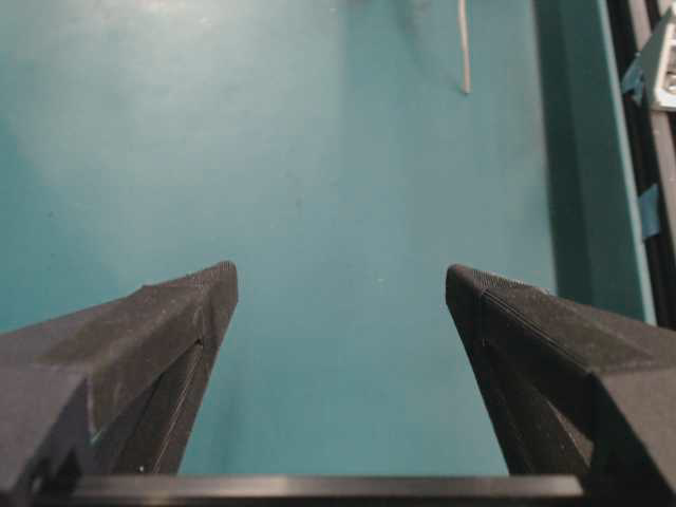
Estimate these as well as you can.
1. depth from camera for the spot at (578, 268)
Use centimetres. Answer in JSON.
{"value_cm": 26}
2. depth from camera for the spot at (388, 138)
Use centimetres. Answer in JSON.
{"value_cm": 28}
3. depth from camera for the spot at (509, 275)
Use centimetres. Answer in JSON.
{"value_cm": 26}
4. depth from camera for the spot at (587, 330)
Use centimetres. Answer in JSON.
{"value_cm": 11}
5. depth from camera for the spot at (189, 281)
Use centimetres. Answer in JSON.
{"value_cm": 14}
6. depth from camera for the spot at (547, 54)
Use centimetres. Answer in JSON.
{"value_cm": 31}
